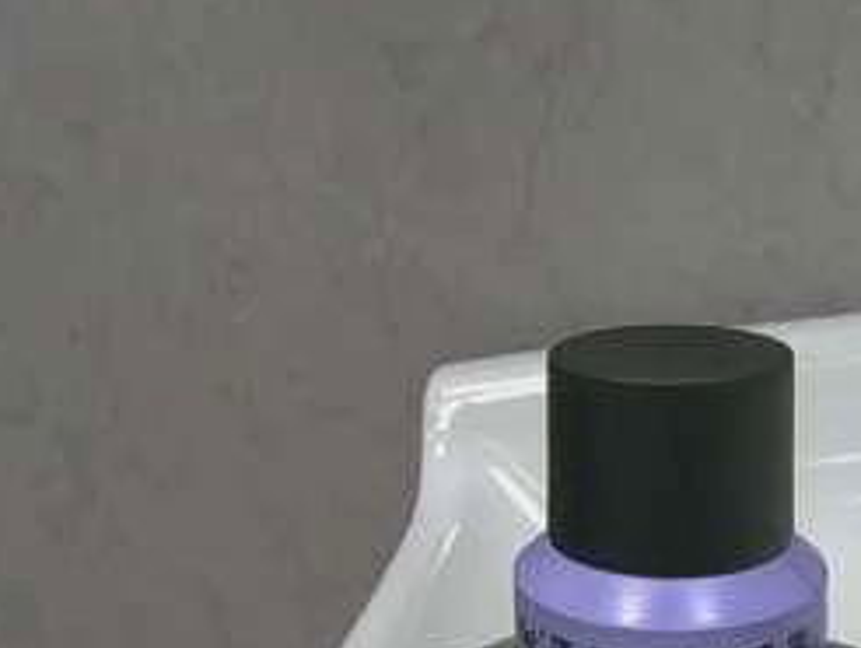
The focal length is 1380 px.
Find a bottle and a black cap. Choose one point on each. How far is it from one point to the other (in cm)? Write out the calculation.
Bottle: at (670, 593), depth ≈ 17.9 cm
Black cap: at (670, 418), depth ≈ 17.7 cm
Difference in the image plane ≈ 2.3 cm
Depth difference = 17.9 - 17.7 = 0.2 cm
Distance = sqrt(difference in the image plane^2 + depth difference^2) = sqrt(2.3^2 + 0.2^2) = 2.3 cm
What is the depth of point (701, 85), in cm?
41.5
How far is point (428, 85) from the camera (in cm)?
42.5
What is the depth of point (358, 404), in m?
0.46
